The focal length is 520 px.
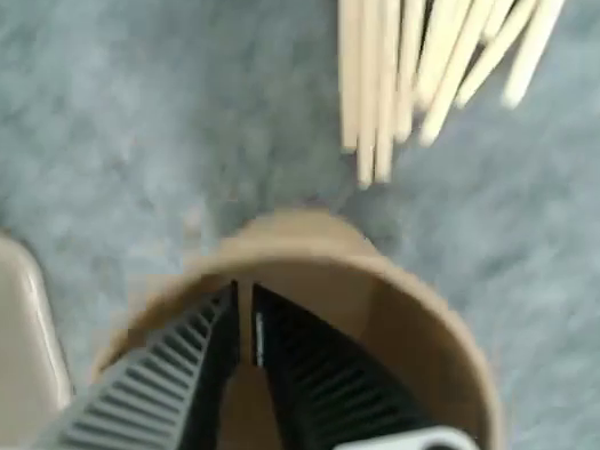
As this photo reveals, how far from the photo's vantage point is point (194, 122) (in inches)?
5.58

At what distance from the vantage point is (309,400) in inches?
3.62

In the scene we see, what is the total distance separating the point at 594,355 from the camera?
18.6cm

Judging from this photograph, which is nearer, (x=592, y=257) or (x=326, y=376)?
(x=326, y=376)

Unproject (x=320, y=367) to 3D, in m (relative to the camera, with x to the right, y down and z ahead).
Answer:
(0.004, 0.027, 0.101)

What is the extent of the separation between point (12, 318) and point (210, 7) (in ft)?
0.410

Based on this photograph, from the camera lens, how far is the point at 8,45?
0.431ft

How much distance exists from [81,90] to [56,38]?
0.014 m

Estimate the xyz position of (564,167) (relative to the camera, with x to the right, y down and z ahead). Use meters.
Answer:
(0.074, -0.016, 0.150)

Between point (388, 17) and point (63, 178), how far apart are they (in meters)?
0.101

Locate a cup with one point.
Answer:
(384, 332)

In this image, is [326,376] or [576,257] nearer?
[326,376]

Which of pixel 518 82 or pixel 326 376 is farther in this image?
pixel 518 82

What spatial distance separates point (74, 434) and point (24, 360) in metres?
0.124

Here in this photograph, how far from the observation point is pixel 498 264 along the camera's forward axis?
16.7 cm

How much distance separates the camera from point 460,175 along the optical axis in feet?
0.497

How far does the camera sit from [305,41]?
0.436ft

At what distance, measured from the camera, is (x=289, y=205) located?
0.157 metres
